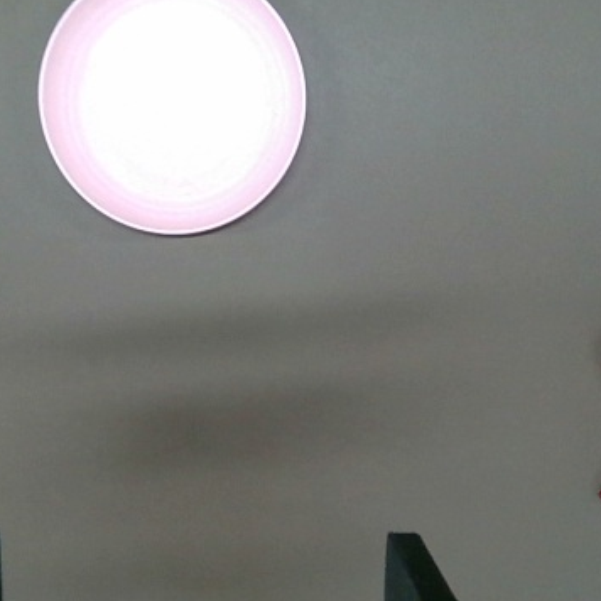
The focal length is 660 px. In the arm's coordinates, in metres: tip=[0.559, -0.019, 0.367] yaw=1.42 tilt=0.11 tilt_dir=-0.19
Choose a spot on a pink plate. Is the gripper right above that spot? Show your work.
Pink plate: at (173, 86)
Spot straight below the gripper: (225, 286)
Offset right in the picture ≈ -0.037 m
Offset up in the picture ≈ 0.154 m
Picture right, in the arm's axes = (cos(yaw), sin(yaw)) = (cos(1.42), sin(1.42)) = (0.150, 0.989)
Picture up, in the arm's axes = (-sin(yaw), cos(yaw)) = (-0.989, 0.150)
Move = offset right × picture right + offset up × picture up = -0.037 × (0.150, 0.989) + 0.154 × (-0.989, 0.150) = (-0.158, -0.013) m
New position = tip + move = (0.559, -0.019) + (-0.158, -0.013) = (0.401, -0.032) m
Length of the move = √((-0.158)² + (-0.013)²) = 0.159 m
Lined up (within 0.02 m)? 0.159 ≥ 0.02, so no
